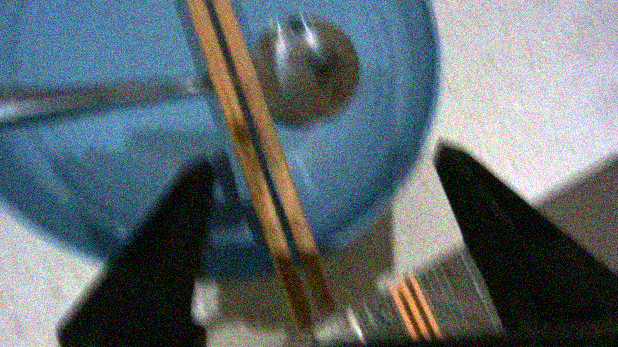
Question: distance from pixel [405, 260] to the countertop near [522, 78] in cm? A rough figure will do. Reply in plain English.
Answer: About 13 cm.

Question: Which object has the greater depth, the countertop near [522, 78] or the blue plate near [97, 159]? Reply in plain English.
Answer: Looks like the countertop.

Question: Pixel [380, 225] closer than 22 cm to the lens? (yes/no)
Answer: yes

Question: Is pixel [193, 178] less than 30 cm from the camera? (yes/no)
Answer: yes

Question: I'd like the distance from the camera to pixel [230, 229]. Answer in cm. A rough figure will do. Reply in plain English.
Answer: 15 cm, roughly.

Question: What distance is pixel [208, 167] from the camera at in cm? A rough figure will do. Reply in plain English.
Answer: Roughly 12 cm from the viewpoint.

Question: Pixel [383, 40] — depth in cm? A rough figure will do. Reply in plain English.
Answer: It's 16 cm away.

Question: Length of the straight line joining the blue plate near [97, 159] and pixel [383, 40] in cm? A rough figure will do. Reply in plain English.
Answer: Close to 15 cm.

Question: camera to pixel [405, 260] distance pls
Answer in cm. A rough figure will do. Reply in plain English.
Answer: That's 16 cm.

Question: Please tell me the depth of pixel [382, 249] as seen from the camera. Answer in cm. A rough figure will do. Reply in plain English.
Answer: It's 16 cm away.

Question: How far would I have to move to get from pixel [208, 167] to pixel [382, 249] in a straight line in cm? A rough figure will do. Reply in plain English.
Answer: Straight line: 10 cm.

